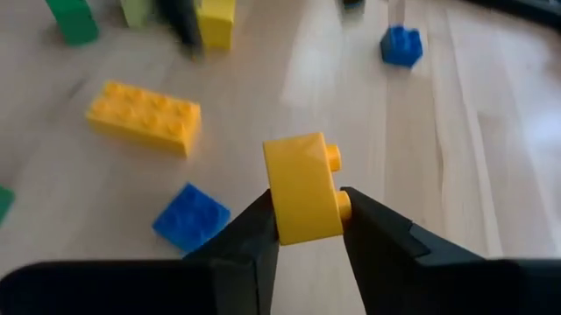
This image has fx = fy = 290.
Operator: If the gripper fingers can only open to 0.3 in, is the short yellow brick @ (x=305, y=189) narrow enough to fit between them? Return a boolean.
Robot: False
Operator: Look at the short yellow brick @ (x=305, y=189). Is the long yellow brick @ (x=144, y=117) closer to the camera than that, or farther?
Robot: Farther
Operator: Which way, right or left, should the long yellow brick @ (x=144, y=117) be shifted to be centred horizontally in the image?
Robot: Right
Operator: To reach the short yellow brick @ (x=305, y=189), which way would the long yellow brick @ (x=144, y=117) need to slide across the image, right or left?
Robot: Right
